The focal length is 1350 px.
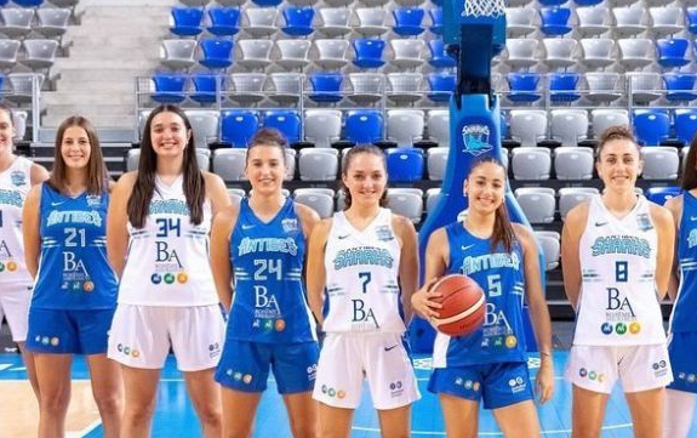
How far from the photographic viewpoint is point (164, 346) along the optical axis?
557cm

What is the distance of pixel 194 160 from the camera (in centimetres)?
571

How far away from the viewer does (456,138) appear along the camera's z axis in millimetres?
8136

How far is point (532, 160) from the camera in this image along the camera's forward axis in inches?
498

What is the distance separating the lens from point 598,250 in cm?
497

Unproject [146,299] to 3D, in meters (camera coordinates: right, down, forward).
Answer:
(-0.81, 0.32, 5.52)

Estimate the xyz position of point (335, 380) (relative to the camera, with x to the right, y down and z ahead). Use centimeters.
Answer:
(-5, 59, 499)

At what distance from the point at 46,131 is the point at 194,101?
1718mm

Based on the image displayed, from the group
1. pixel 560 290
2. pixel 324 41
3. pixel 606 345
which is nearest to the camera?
pixel 606 345

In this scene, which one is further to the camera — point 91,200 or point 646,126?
point 646,126

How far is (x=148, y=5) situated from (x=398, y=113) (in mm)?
6060

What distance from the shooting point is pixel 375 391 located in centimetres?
498

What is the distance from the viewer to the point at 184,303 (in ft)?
18.2

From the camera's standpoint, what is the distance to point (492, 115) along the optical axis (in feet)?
26.3

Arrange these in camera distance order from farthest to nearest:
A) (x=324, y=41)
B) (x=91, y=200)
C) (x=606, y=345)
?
(x=324, y=41), (x=91, y=200), (x=606, y=345)

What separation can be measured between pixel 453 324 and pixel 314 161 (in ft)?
27.1

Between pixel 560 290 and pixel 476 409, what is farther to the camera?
pixel 560 290

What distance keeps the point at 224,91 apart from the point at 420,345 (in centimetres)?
691

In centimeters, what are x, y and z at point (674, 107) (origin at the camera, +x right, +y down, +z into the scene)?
(346, -119, 1415)

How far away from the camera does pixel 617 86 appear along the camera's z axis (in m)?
14.6

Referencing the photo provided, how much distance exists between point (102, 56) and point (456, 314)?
1353cm

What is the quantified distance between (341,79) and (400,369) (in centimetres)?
1001

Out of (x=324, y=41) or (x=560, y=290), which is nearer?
(x=560, y=290)
